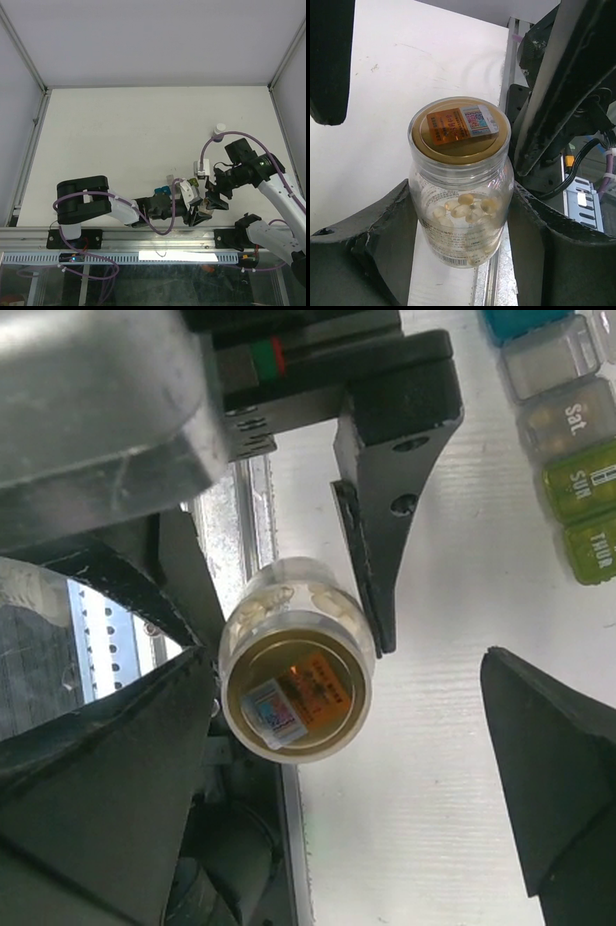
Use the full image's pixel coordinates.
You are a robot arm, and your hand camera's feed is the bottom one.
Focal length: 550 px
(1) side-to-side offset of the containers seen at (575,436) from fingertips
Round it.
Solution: 10 cm to the right
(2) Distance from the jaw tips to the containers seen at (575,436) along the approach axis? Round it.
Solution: about 12 cm
